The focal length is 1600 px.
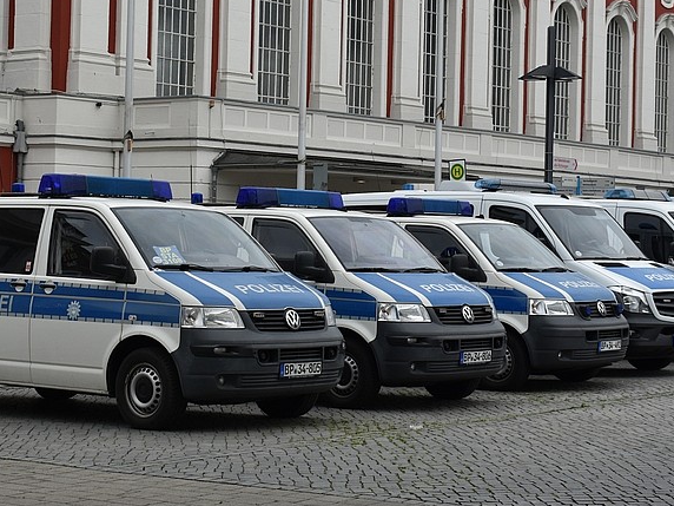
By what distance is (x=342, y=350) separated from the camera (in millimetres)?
14287

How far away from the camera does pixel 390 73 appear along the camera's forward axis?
47574 mm

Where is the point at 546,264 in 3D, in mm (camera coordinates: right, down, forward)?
(2443, 138, 18622)

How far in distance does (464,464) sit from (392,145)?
30.3m

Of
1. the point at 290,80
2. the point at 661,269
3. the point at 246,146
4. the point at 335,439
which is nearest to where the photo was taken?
the point at 335,439

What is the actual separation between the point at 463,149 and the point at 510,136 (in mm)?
3011

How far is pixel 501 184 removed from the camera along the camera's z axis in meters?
22.5

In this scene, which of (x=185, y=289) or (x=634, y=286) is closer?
(x=185, y=289)

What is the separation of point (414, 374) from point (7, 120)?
75.3 feet

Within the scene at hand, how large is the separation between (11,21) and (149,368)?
85.1 ft

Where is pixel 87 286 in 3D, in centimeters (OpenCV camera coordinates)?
(-218, 29, 1404)

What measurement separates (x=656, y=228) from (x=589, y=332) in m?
5.75

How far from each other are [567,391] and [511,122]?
3610cm

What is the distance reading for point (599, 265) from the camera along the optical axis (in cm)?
2023

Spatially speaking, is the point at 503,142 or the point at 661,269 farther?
the point at 503,142

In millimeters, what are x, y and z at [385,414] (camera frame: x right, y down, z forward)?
(472, 1556, 15430)

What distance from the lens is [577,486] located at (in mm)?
10805

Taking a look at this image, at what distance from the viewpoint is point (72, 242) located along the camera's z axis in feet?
47.2

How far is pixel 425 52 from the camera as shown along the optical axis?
49.6 metres

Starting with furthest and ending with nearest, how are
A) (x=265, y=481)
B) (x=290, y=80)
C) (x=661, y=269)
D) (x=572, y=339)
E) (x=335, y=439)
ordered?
(x=290, y=80) → (x=661, y=269) → (x=572, y=339) → (x=335, y=439) → (x=265, y=481)

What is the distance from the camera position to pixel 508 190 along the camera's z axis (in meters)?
22.7

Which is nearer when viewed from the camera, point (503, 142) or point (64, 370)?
point (64, 370)

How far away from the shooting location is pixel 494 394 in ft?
57.7
